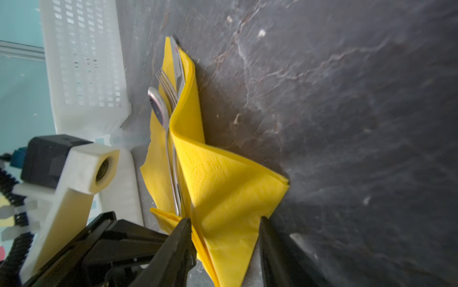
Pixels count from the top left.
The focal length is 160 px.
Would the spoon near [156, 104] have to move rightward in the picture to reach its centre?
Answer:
yes
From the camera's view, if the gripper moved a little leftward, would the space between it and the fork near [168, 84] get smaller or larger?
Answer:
smaller
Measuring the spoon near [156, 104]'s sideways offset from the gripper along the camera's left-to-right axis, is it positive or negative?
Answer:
negative
